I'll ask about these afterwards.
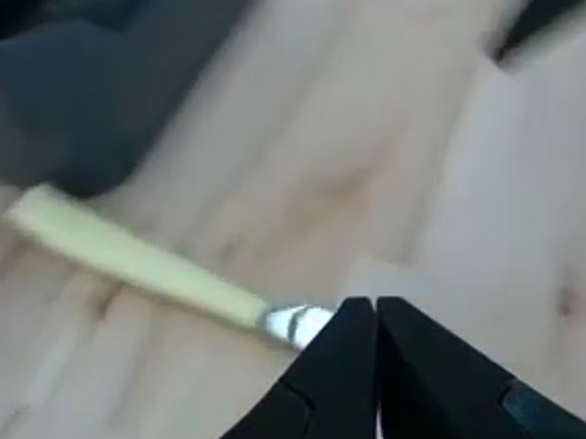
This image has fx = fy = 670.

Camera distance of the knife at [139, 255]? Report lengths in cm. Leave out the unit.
25.1
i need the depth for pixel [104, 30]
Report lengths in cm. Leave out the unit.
23.7
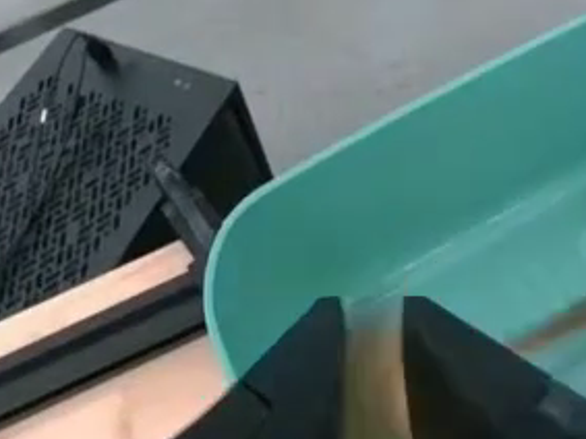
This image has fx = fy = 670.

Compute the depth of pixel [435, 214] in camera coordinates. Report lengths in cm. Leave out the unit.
25.7
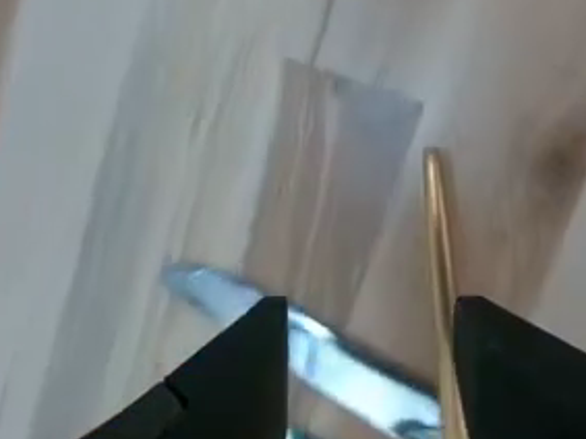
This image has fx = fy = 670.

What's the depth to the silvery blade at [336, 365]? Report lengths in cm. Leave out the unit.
18.7
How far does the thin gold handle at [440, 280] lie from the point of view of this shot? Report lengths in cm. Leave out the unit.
17.6
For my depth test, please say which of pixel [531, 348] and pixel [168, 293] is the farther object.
pixel [168, 293]
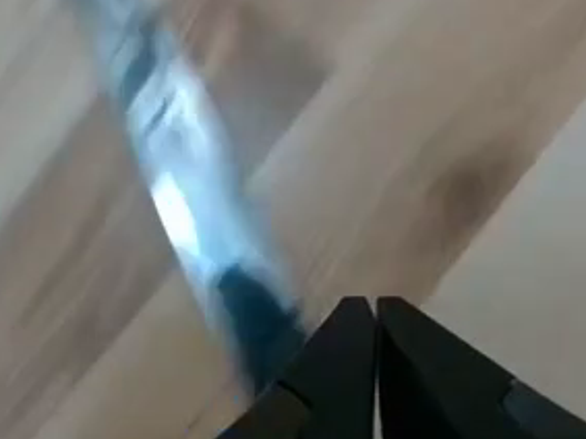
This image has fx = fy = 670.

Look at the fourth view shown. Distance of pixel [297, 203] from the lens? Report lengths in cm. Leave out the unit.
14.2
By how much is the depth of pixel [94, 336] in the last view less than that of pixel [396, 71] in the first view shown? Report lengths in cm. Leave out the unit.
15.8
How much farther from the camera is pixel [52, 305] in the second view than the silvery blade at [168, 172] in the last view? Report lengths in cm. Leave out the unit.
13.8
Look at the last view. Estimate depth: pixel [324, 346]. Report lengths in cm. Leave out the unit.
8.6
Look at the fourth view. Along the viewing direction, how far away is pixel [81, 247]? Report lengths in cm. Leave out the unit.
14.2
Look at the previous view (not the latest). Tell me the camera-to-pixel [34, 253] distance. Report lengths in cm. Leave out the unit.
21.7
